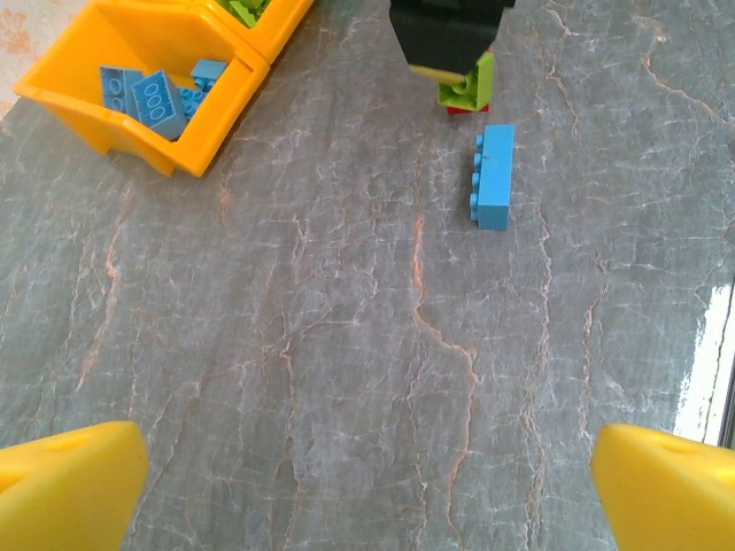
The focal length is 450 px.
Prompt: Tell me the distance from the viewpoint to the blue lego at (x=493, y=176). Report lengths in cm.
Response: 28.9 cm

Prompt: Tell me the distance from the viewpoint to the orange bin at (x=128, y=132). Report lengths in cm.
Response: 33.8 cm

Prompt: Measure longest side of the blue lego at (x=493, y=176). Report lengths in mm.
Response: 70 mm

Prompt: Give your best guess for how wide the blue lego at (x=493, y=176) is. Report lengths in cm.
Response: 2.6 cm

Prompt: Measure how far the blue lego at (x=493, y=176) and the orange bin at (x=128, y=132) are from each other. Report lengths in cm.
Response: 26.9 cm

